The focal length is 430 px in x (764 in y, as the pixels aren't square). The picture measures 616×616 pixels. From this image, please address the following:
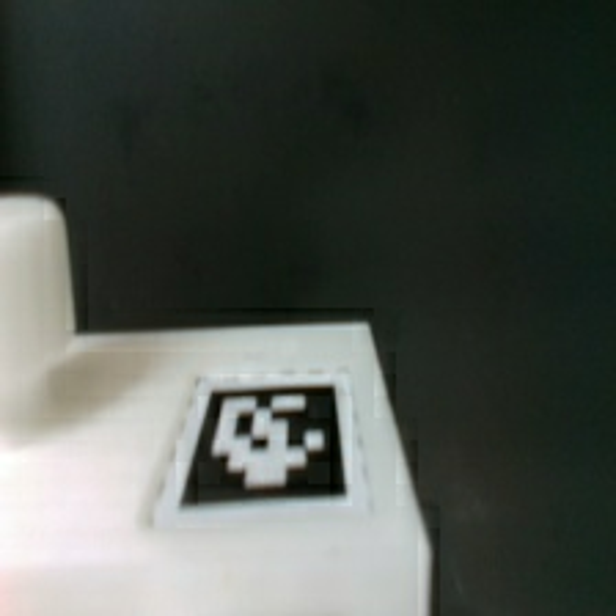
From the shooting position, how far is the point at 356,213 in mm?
133

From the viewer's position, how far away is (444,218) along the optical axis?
0.440 ft

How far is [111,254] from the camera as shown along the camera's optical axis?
0.441ft

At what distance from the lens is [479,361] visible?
141 millimetres

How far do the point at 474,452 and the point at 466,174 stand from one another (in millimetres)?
52

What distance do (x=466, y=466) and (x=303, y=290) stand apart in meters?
0.064

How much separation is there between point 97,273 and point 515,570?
0.150m

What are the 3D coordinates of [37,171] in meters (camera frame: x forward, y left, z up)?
(0.131, 0.083, 0.022)

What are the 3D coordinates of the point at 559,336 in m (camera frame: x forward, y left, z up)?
(0.140, -0.079, -0.006)

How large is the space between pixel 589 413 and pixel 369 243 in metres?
0.080

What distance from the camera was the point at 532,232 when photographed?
0.443ft

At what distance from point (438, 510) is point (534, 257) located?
0.056m

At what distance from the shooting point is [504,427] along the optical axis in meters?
0.144

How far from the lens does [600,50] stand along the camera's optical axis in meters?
0.127

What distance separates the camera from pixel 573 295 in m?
0.138

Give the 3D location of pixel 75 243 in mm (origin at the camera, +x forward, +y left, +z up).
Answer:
(134, 73, 10)

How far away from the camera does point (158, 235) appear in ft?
0.439

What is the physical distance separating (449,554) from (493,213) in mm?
67
